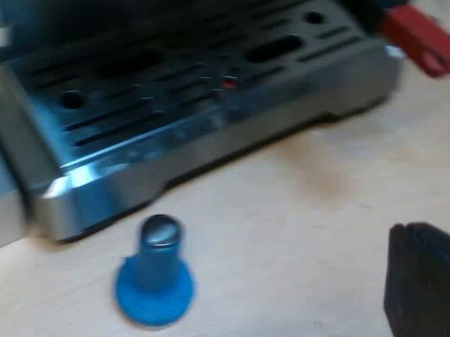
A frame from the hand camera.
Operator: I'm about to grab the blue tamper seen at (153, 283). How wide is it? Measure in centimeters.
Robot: roughly 4.4 centimeters
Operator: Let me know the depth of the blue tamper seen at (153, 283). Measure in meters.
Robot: roughly 0.332 meters
